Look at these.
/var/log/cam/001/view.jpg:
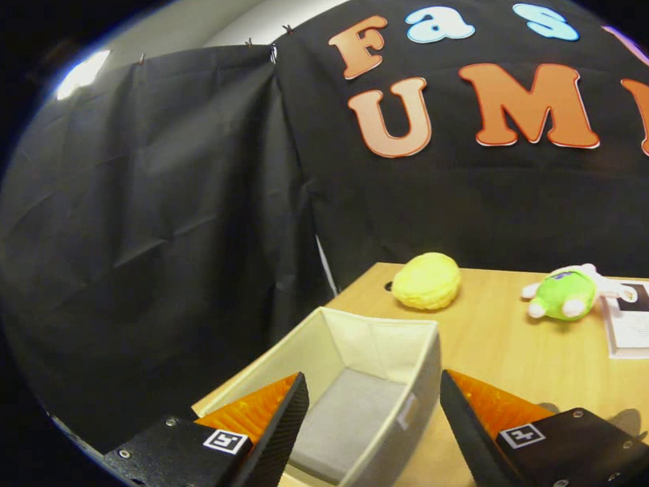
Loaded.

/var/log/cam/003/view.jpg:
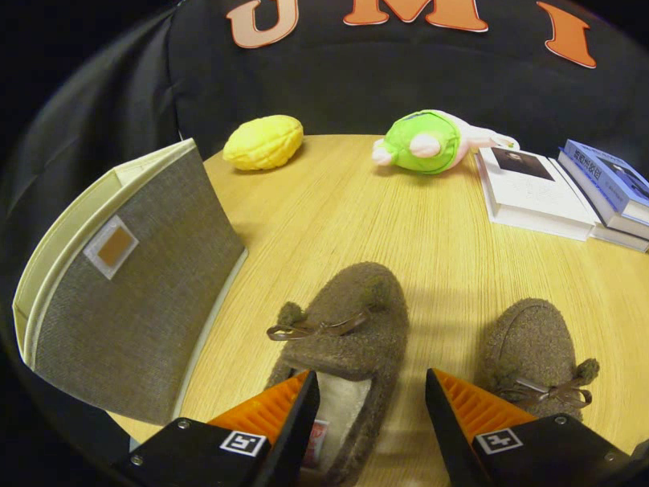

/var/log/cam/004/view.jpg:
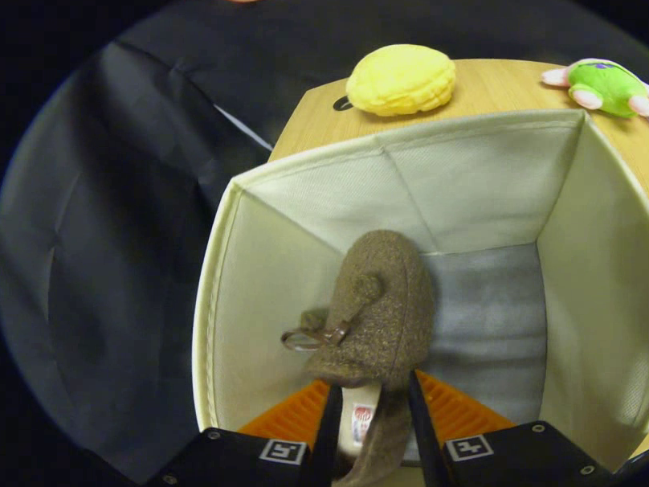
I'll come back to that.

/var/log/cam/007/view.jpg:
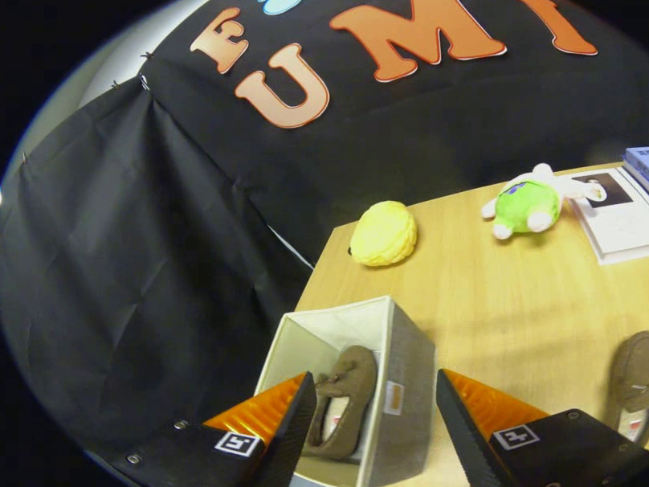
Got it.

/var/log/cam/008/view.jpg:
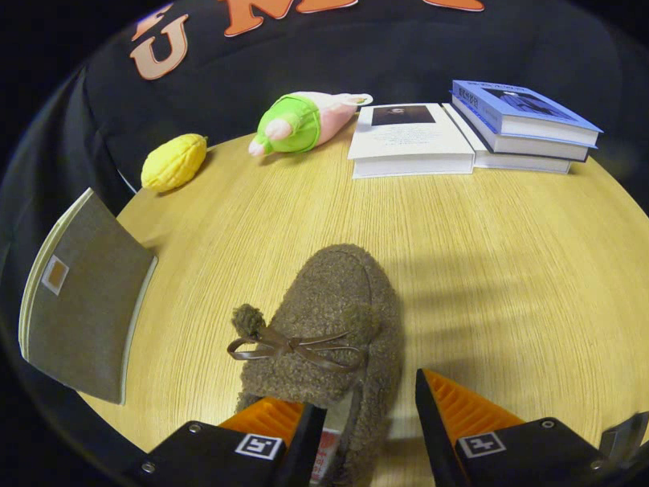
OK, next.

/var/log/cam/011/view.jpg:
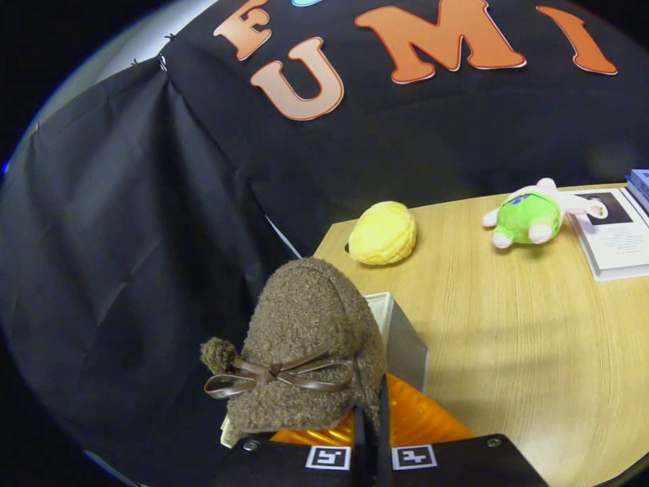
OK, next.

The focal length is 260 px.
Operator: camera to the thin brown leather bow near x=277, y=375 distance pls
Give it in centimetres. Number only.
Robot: 10.7
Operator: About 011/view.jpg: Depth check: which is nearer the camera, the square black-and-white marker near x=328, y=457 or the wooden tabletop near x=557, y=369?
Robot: square black-and-white marker
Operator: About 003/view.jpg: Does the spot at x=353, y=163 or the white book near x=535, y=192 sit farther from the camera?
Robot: spot at x=353, y=163
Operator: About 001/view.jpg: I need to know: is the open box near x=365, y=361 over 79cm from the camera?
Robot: no
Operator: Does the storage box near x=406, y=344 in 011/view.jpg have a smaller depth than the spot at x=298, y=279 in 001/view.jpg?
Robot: yes
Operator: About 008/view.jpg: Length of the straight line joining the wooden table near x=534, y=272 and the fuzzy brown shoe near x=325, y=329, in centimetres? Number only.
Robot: 20.0
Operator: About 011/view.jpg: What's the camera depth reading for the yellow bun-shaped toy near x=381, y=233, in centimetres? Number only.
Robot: 54.0
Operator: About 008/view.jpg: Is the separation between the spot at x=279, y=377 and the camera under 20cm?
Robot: yes
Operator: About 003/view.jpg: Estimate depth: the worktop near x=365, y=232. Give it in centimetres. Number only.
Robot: 33.5
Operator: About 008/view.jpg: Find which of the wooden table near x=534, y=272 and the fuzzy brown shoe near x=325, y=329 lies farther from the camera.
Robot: wooden table
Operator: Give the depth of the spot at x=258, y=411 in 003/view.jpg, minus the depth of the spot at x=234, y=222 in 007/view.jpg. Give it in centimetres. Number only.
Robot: -90.8
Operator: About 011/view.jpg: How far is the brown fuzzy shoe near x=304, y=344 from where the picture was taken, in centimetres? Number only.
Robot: 12.3
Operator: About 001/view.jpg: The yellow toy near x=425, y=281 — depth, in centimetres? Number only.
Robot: 52.5
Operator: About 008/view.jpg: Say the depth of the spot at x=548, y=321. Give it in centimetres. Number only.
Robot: 15.0
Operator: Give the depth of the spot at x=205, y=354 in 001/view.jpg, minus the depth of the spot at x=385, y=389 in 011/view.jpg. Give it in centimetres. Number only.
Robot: 67.7
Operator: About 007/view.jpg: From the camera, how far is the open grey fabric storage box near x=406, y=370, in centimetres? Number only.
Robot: 24.8
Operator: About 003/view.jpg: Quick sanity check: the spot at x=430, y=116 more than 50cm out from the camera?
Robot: no
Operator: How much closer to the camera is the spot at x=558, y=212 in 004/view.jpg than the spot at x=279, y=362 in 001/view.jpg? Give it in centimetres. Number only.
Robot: 18.8
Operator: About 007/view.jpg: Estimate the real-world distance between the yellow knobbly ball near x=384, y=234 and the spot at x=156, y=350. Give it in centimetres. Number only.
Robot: 83.6
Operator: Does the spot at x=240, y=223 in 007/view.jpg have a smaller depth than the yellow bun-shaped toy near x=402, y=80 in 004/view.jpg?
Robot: no
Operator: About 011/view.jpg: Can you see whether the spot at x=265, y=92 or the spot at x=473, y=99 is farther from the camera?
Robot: spot at x=265, y=92
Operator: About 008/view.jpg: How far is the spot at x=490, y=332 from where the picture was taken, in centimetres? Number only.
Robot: 16.5
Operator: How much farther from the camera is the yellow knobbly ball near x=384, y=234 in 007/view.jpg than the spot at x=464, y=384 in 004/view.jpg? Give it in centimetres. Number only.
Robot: 36.6
